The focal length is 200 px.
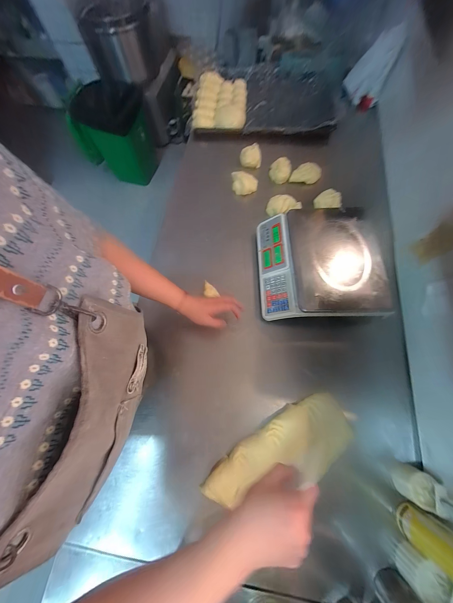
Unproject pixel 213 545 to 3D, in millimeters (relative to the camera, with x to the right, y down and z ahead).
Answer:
(-15, 288, 240)

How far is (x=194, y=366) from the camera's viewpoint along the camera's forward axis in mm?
607

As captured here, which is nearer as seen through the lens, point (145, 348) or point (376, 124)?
point (145, 348)

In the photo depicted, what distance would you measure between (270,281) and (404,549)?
64.9 cm

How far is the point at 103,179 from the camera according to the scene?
1.146 meters

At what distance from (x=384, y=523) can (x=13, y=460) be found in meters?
0.746

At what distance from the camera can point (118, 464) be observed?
0.498 metres

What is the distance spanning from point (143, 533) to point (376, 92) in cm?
167.5

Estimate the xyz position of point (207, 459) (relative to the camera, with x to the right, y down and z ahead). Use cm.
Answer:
(-4.7, 38.9, 50.1)

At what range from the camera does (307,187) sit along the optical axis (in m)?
0.887

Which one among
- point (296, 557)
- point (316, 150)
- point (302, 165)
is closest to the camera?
point (296, 557)

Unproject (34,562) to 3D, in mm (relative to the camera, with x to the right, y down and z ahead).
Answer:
(-174, 238, 185)

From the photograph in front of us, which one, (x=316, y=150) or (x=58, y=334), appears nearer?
(x=58, y=334)

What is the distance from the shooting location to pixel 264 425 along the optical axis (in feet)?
1.709

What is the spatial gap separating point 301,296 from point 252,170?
2.415 ft

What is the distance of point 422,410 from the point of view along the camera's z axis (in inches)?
19.01

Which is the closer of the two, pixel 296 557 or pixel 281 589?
pixel 296 557

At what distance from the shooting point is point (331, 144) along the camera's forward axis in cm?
95.7

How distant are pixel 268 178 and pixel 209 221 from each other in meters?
0.318

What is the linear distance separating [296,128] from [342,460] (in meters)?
1.459

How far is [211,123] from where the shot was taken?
128.7 centimetres

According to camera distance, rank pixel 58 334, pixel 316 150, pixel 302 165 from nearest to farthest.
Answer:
pixel 58 334 < pixel 302 165 < pixel 316 150

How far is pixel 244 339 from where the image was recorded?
624mm
